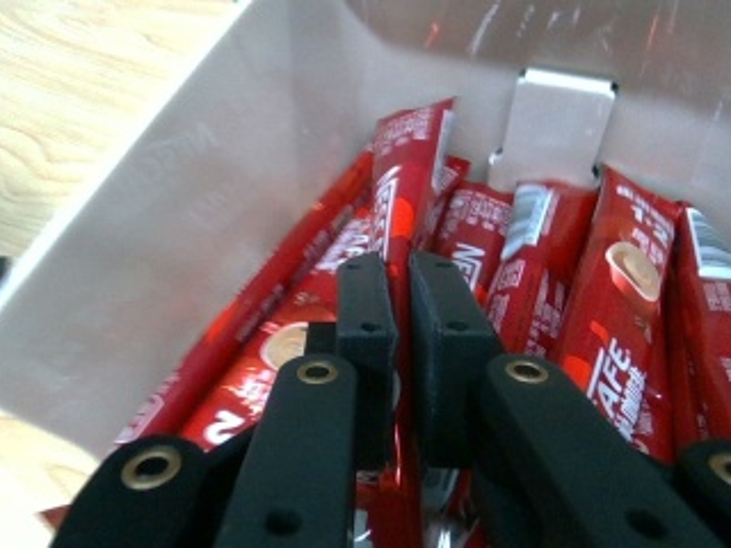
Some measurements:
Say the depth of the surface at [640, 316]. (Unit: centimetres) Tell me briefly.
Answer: The distance between the lens and the surface at [640, 316] is 11.6 centimetres.
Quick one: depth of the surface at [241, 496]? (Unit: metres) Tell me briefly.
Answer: Along the camera's viewing axis, the surface at [241, 496] is 0.050 metres out.
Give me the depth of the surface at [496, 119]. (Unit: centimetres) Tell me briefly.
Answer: The surface at [496, 119] lies at roughly 15.3 centimetres from the camera.
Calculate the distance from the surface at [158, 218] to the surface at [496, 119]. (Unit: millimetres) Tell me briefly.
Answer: The distance from the surface at [158, 218] to the surface at [496, 119] is 104 millimetres.
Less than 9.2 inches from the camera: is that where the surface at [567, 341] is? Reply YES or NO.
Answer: YES
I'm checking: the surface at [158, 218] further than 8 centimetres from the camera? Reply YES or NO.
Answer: YES
